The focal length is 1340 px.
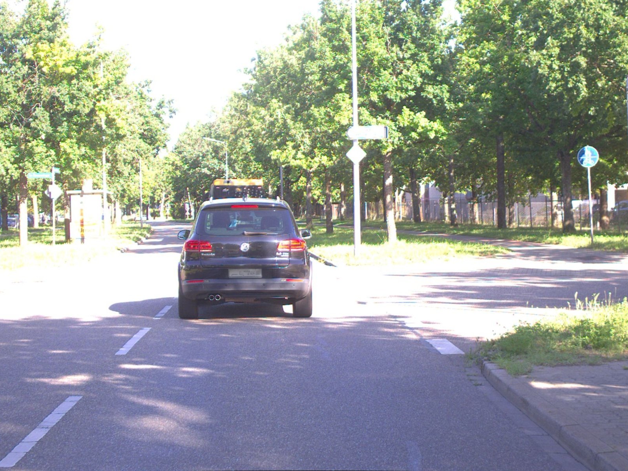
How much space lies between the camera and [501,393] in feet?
37.7

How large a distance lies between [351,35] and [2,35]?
543 inches

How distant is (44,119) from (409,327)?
32103 mm

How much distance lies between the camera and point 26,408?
1053 cm

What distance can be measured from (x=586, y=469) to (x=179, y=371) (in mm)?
5463

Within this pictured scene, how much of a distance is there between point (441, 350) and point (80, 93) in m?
34.8

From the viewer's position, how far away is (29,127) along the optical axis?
4800 centimetres

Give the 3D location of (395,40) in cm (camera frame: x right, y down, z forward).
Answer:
(252, -602, 4168)

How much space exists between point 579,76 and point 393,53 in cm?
596

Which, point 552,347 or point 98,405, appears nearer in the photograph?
point 98,405

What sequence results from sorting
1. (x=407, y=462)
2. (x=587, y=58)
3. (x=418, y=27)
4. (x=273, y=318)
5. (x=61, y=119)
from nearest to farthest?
(x=407, y=462)
(x=273, y=318)
(x=587, y=58)
(x=418, y=27)
(x=61, y=119)

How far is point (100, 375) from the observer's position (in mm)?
12404

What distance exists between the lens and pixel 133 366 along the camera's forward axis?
42.8 feet

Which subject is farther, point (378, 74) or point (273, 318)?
point (378, 74)

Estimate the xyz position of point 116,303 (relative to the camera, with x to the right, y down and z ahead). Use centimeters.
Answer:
(-331, 113, 2253)

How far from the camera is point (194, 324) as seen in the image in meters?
17.7

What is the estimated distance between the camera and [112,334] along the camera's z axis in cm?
1667

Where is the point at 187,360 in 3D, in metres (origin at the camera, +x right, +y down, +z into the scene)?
(-1.28, 1.26, 13.54)

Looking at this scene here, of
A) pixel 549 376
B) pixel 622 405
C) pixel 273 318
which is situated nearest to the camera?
pixel 622 405

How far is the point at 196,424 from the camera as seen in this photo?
9.74m

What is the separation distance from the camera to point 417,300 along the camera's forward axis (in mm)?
21814

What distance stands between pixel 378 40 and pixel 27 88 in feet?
42.0

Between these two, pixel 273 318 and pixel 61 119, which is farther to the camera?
pixel 61 119
